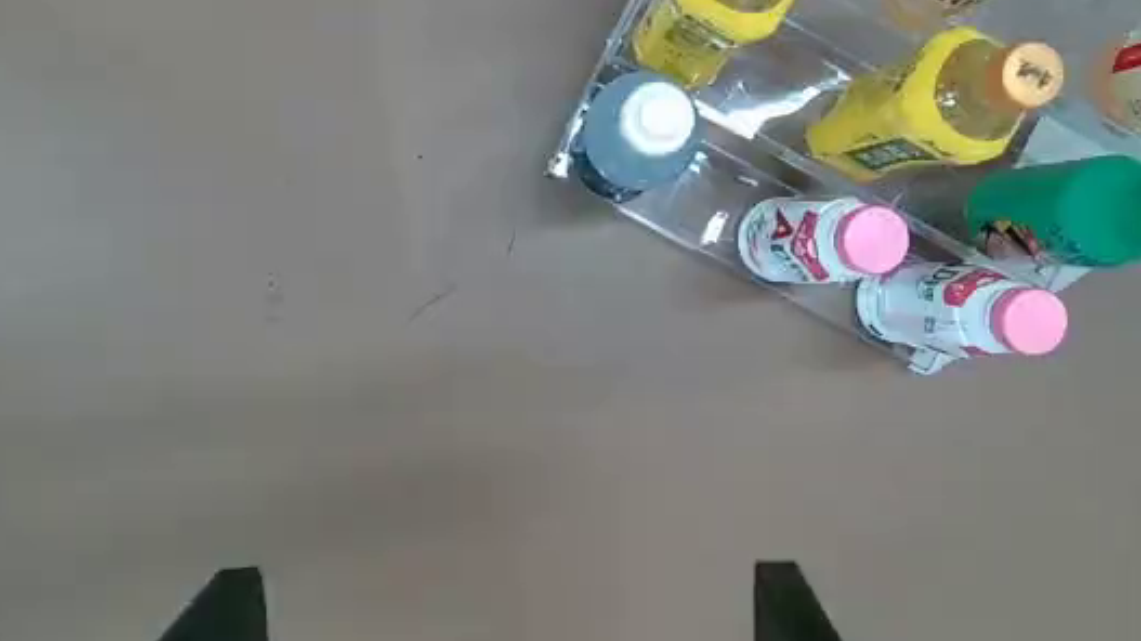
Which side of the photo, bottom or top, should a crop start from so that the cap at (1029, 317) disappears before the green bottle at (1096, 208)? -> Bottom.
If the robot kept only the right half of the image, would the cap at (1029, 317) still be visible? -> Yes.
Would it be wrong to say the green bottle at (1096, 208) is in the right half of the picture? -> No.
